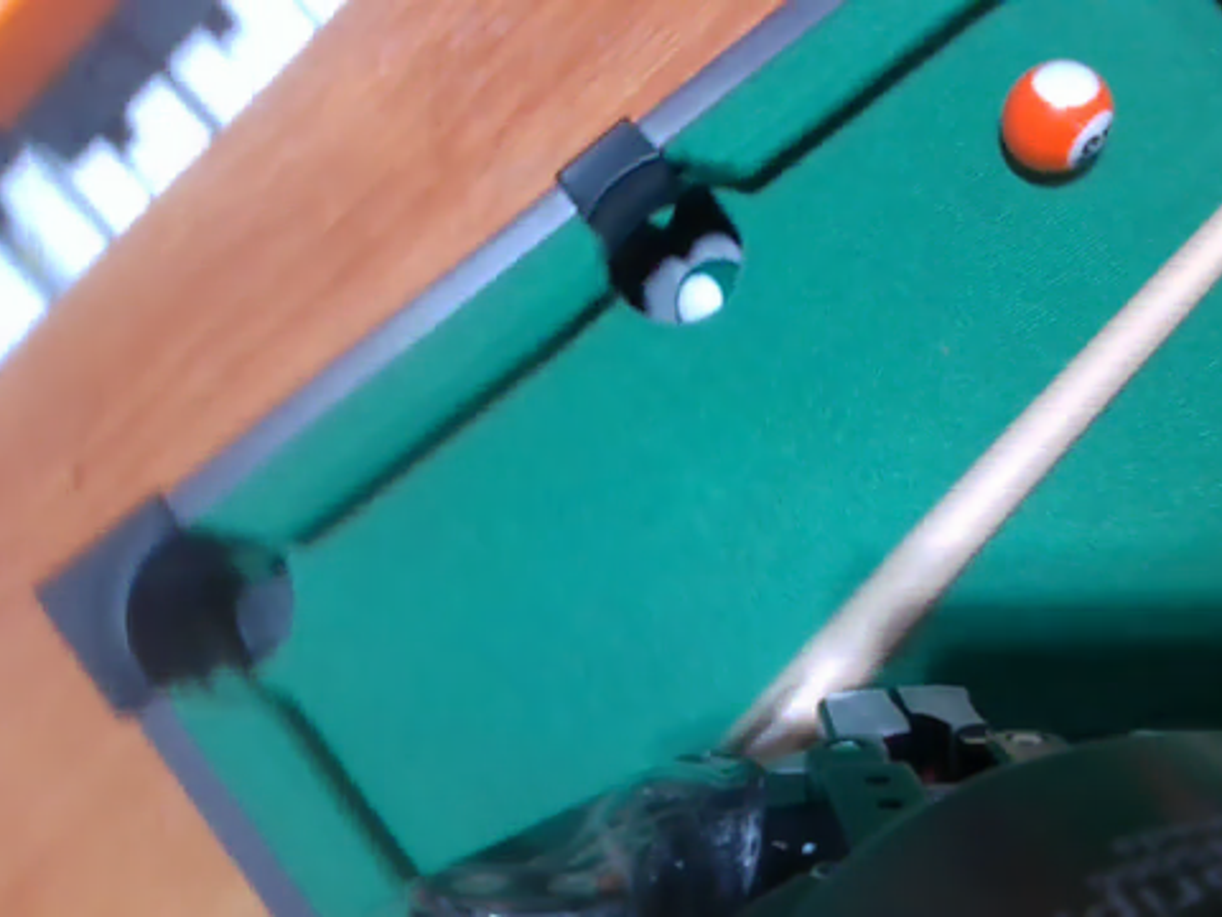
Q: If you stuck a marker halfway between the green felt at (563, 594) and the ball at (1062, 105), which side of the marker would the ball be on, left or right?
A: Right.
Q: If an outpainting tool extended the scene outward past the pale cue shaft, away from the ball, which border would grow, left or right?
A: Left.
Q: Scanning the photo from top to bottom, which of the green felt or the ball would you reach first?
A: The ball.
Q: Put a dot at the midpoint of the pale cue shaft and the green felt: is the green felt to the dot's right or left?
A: Left.
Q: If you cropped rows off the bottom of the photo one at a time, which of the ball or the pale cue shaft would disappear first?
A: The pale cue shaft.
